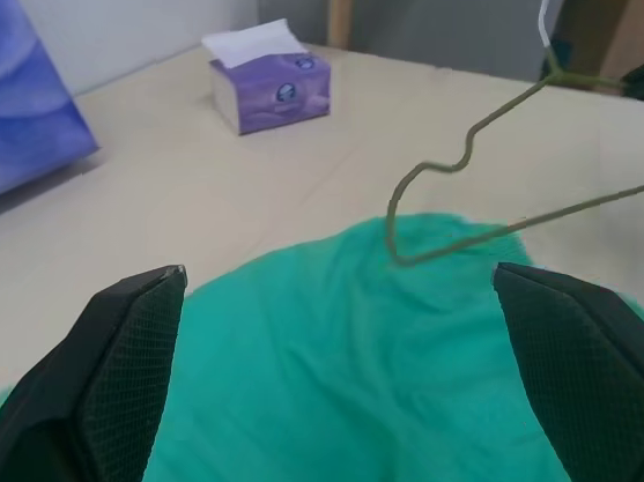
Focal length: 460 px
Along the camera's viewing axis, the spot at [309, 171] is 45.4 cm out.
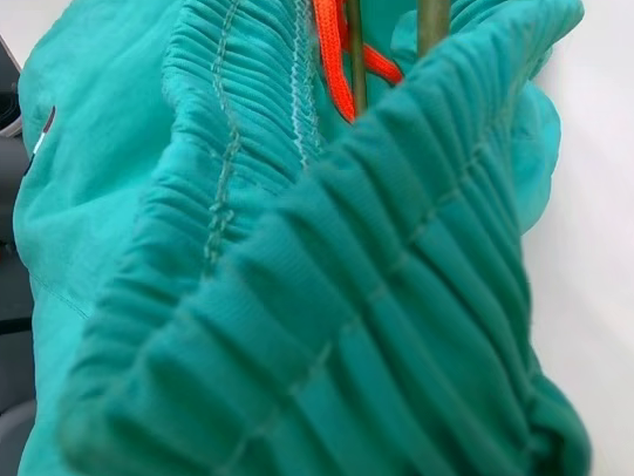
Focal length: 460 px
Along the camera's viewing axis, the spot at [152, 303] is 7.6 cm out.
